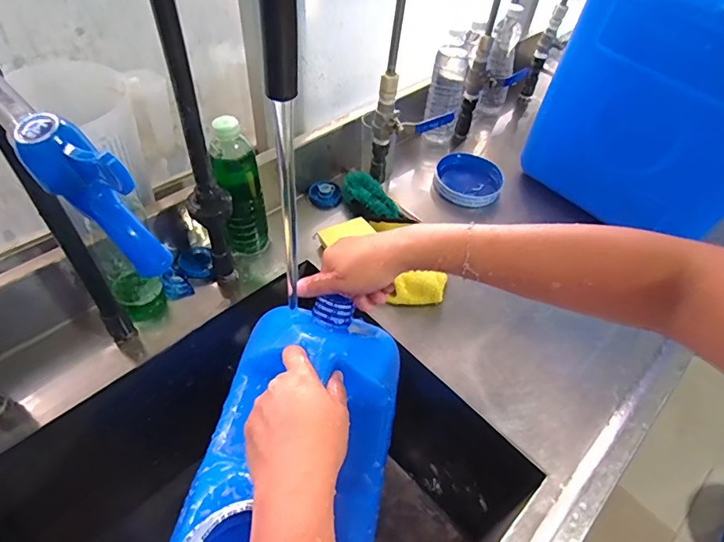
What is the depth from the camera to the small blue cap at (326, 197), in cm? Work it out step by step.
Edge pixels: (307, 195), (341, 195)
Real span across the line of sight ≈ 5.9 cm
Apparent span = 341 - 307 = 34 px
Focal length ≈ 450 px
Distance = focal length × real span / apparent span = 450 × 5.9 / 34 = 78.1 cm
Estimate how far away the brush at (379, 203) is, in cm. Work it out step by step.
Edge pixels: (351, 170), (408, 224)
Real span across the line of sight ≈ 13.0 cm
Apparent span = √((408 - 351)² + (224 - 170)²) = 79 px
Distance = focal length × real span / apparent span = 450 × 13.0 / 79 = 74.1 cm
